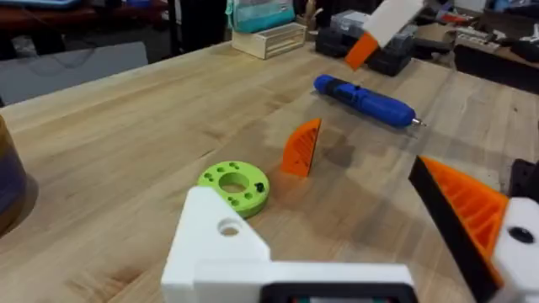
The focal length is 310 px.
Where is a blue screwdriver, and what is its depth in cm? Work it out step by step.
Location: (371, 103)
Opposite edges: (317, 78), (423, 126)
Span in the image = √((423 - 317)² + (126 - 78)²) = 116 px
True span ≈ 22.8 cm
Distance = focal length · true span / span in the image = 310 · 22.8 / 116 = 60.9 cm
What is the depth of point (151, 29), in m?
3.250
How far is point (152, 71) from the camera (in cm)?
65.4
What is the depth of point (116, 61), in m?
1.461
